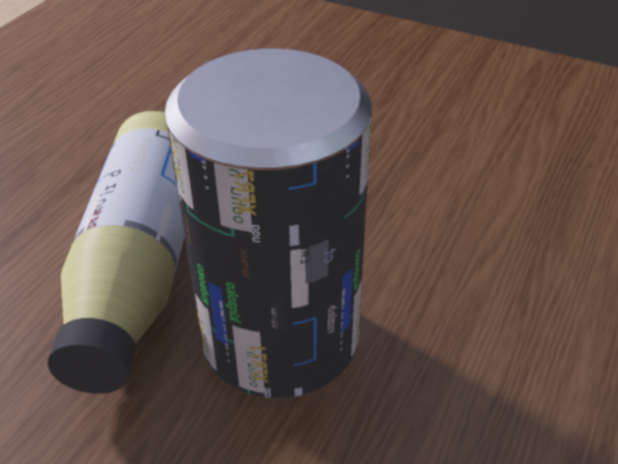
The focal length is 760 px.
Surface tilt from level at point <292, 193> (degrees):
90 degrees
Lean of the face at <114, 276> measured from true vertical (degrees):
65 degrees
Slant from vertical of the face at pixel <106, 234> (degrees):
86 degrees
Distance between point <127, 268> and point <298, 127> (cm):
11 centimetres
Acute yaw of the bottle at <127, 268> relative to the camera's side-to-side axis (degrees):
87 degrees
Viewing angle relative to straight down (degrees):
48 degrees
